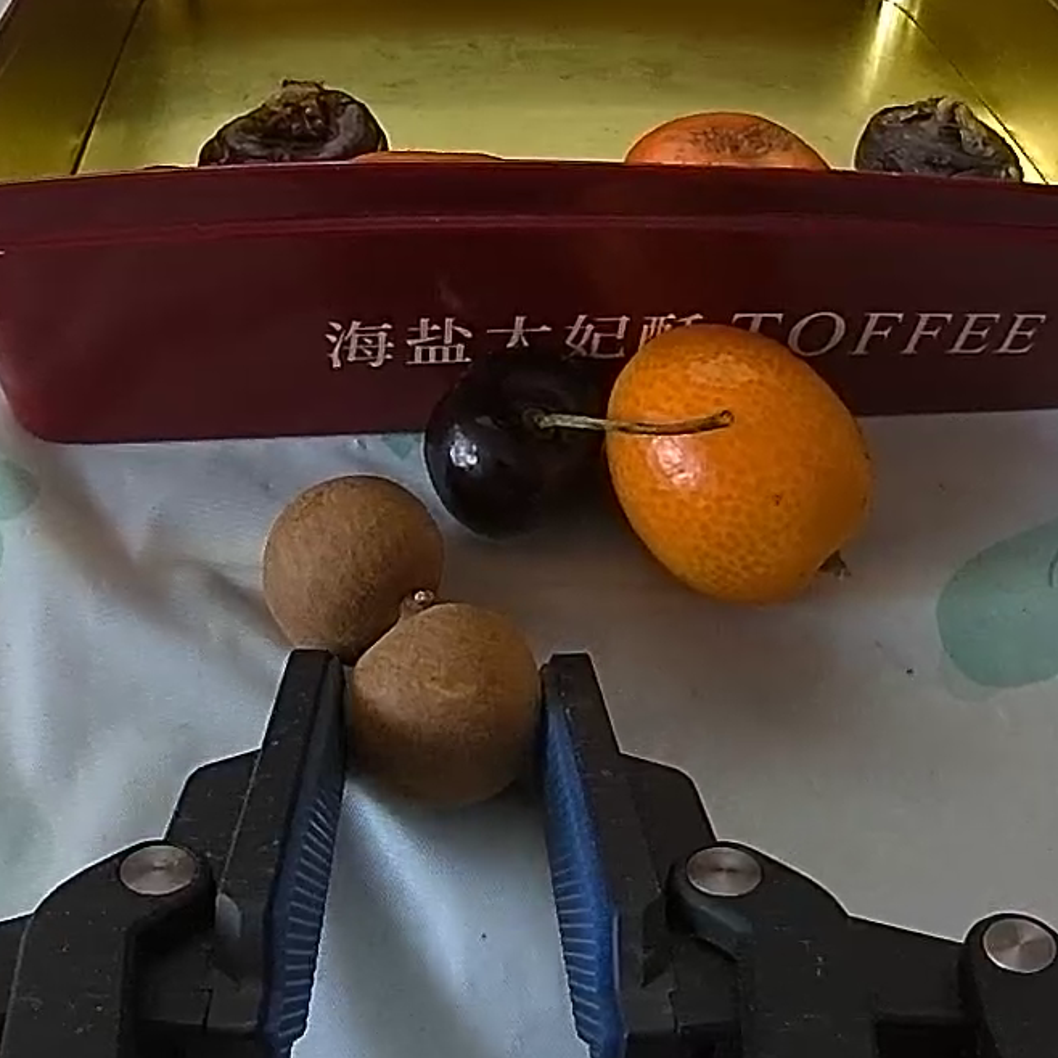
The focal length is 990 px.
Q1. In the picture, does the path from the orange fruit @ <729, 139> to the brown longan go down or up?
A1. down

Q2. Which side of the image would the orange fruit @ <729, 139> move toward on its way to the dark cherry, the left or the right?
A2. left

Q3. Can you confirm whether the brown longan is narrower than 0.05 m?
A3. yes

